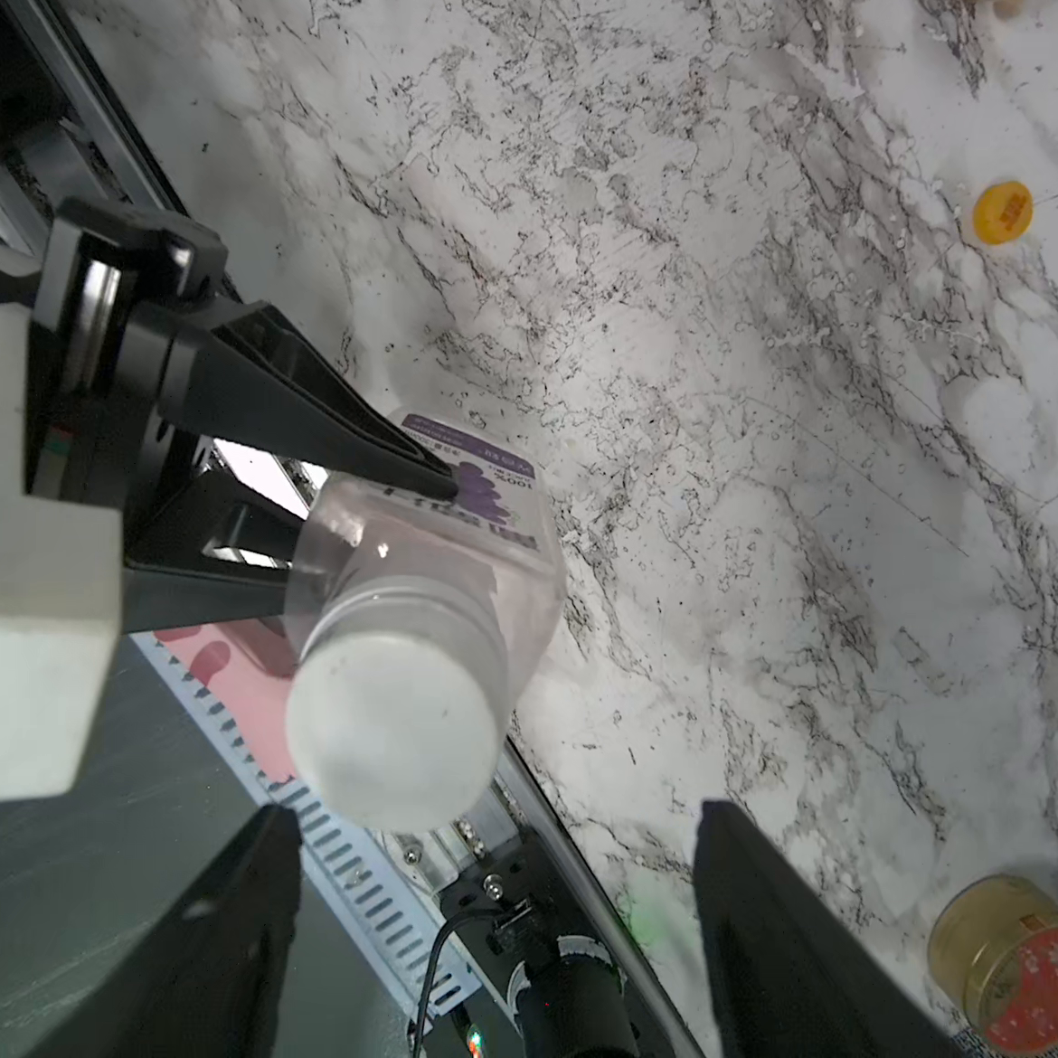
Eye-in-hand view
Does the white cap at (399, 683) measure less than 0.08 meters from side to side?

yes

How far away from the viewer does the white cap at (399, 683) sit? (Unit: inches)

It's about 4.2 inches away.

